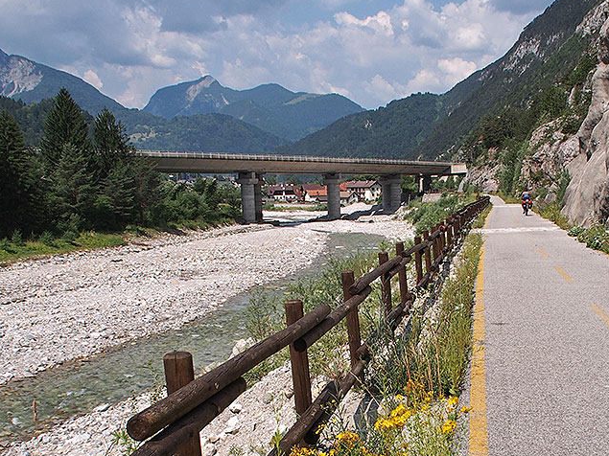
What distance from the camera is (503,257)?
16.0m

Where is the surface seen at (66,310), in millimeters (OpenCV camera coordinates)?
(-7772, 2738, 17698)

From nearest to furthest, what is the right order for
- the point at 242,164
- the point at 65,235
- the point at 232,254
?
the point at 232,254 → the point at 65,235 → the point at 242,164

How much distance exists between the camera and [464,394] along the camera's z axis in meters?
5.29

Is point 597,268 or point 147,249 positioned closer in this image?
point 597,268

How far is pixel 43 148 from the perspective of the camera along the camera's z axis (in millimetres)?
51522

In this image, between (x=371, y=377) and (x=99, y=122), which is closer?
(x=371, y=377)

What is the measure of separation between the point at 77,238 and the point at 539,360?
42.0 meters

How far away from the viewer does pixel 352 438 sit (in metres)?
3.45

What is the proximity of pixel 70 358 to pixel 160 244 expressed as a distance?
120 ft

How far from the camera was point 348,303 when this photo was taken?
532 cm

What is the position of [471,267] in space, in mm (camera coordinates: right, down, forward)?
(4045, 966, 12483)

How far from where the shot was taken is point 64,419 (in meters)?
8.67

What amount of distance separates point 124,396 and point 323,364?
4.60m

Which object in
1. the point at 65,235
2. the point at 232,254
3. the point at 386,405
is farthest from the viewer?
the point at 65,235

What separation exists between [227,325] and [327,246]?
79.3 ft

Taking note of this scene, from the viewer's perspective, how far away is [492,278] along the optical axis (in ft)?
40.2

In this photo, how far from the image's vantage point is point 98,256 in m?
38.9

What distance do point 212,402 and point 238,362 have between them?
35cm

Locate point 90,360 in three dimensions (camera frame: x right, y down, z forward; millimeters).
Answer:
(-4790, 2998, 12069)

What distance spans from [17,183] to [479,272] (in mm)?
38084

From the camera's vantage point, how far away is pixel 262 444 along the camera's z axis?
5.62 m
